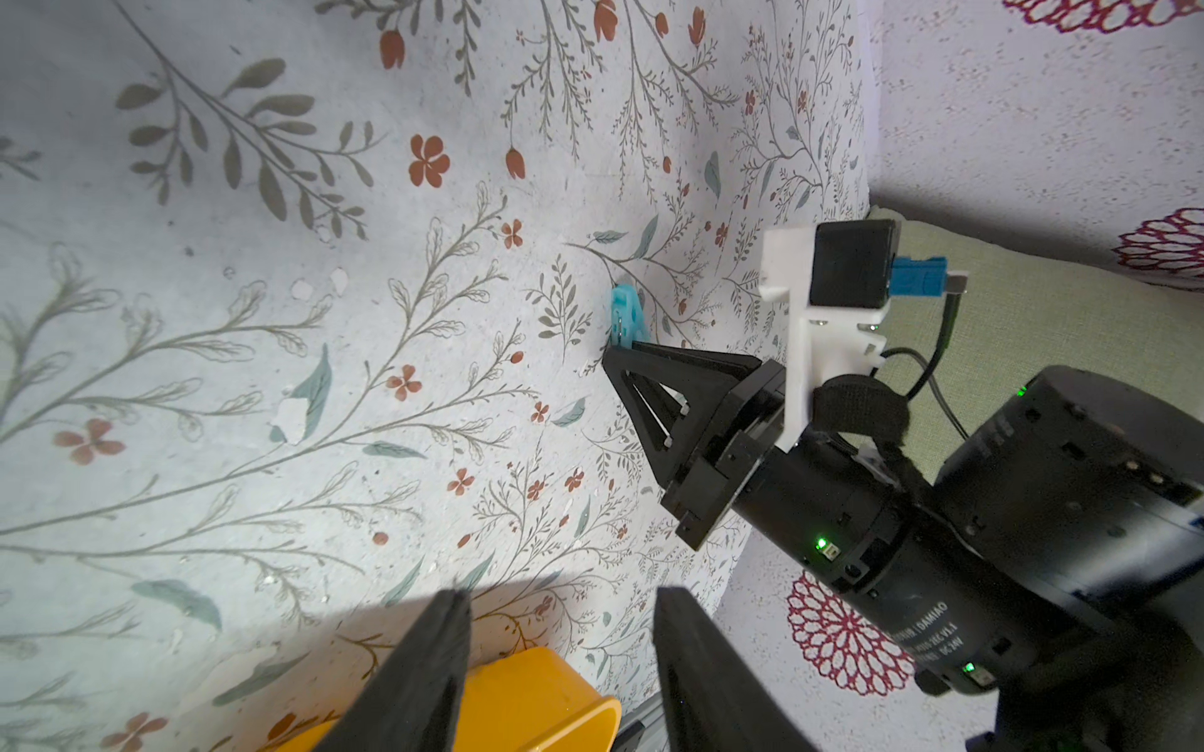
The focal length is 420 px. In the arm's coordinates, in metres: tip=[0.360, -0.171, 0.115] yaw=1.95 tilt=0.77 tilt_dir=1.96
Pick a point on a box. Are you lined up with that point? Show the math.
Box: pixel (540, 704)
Going straight down, the gripper lands at: (377, 413)
Error right in the image ≈ 0.038 m
Error up in the image ≈ -0.185 m
Image right, in the arm's axes = (cos(yaw), sin(yaw)) = (cos(1.95), sin(1.95)) = (-0.370, 0.929)
Image up, in the arm's axes = (-sin(yaw), cos(yaw)) = (-0.929, -0.370)
Move = error right * image right + error up * image up = 0.038 * (-0.370, 0.929) + (-0.185) * (-0.929, -0.370) = (0.158, 0.104) m
Target = tip + move = (0.360, -0.171) + (0.158, 0.104) = (0.518, -0.067) m
Distance to move = sqrt(0.158^2 + 0.104^2) = 0.189 m
Lined up (within 0.02 m)? 0.189 >= 0.02, so no
